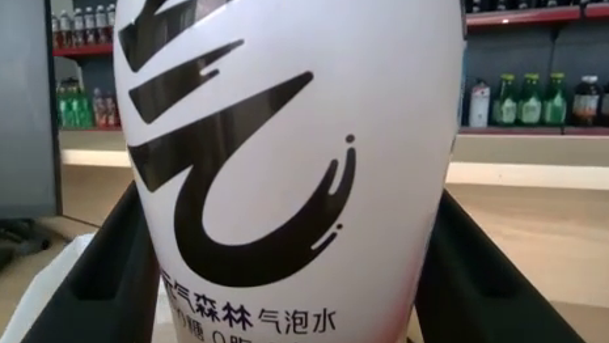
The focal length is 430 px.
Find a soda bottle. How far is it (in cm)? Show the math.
Pixel: (506, 102)
Edge pixels: (504, 75), (504, 125)
Span in pixels = 125 − 75 = 50 px
Physical span ≈ 16.5 cm
Depth = focal length × physical span / span in pixels = 430 × 16.5 / 50 = 141.9 cm
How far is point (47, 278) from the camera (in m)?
0.327
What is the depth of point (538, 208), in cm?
41.8
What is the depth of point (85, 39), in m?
1.802
